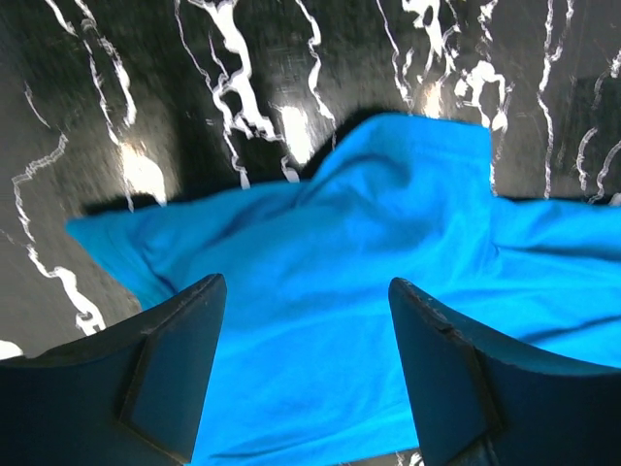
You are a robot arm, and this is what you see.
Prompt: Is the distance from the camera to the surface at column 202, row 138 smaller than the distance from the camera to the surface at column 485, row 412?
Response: no

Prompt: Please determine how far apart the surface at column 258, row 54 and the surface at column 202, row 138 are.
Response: 47 millimetres

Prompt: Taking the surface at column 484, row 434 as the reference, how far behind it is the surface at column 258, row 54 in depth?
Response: 104 millimetres

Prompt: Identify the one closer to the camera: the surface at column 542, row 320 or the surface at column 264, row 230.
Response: the surface at column 264, row 230

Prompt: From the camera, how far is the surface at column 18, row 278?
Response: 190 millimetres

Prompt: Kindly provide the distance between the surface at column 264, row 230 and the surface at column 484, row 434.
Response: 134 millimetres

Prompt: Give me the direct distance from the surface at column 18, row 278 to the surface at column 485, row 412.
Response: 217 millimetres

